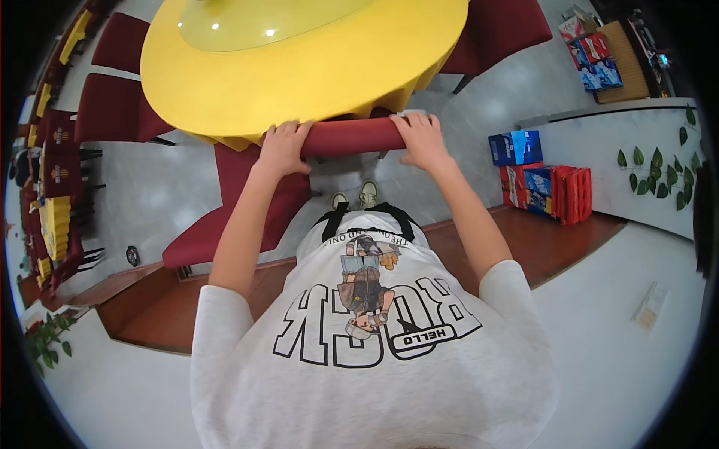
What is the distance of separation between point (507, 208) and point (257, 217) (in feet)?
5.342

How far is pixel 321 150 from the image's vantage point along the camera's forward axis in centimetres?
47.8

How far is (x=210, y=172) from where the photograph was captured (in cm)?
133.7

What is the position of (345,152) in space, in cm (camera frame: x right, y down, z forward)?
(-3.4, -15.1, 49.4)

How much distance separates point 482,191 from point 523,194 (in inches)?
13.27

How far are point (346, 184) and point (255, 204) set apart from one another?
3.625 ft

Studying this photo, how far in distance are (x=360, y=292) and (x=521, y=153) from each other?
146.6 centimetres

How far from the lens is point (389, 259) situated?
339 millimetres

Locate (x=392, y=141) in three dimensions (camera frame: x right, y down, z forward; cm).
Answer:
(7.1, -18.2, 50.4)

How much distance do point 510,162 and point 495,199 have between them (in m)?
0.353

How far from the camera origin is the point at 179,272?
1.453m

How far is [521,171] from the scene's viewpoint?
1232mm

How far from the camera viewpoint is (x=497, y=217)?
1.424 metres

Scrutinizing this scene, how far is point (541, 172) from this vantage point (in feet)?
3.322

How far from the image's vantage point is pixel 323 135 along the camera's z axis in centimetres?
46.5

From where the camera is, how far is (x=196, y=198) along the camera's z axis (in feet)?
4.417

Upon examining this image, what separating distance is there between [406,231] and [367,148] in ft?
0.678

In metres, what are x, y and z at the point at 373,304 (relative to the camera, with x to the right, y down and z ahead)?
(0.015, 0.098, 0.258)
